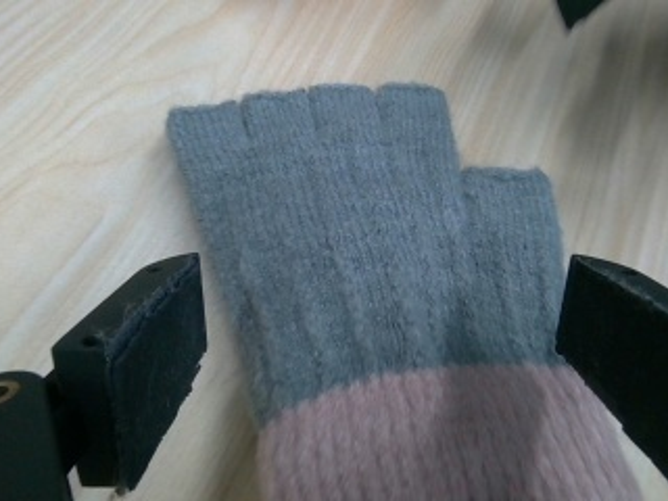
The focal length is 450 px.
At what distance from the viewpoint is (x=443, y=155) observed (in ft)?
0.492

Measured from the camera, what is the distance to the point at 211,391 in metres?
0.125

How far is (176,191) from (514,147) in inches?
5.00

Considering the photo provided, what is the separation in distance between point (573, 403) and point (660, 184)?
12.6 cm

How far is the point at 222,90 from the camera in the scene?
0.168 meters

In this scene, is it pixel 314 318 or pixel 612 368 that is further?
pixel 314 318

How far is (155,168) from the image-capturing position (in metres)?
0.152

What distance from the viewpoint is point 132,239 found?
0.461 feet

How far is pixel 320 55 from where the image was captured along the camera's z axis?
181 mm

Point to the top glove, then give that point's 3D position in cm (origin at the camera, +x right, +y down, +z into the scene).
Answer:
(370, 251), at (1.0, 0.0, 12.1)

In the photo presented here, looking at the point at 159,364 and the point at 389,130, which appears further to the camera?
the point at 389,130

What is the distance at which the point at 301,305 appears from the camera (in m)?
0.111

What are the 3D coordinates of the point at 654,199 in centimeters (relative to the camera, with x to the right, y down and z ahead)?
(12.6, -2.0, 17.4)

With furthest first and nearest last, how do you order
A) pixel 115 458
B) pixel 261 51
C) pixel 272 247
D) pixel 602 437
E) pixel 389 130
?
pixel 261 51
pixel 389 130
pixel 272 247
pixel 602 437
pixel 115 458

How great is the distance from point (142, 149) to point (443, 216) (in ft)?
0.334

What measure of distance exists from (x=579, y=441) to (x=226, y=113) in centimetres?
13.3

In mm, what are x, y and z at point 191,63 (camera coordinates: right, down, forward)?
(-54, -71, 171)

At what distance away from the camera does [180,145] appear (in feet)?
0.456
